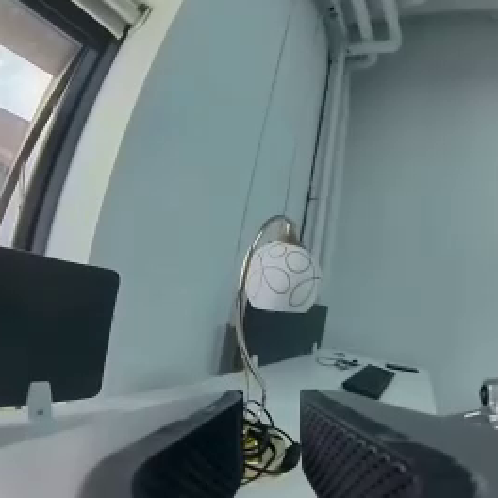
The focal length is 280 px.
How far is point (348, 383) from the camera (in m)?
0.839
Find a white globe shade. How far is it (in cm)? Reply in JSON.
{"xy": [283, 274], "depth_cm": 43.3}
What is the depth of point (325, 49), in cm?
151.3
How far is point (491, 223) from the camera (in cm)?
132.2
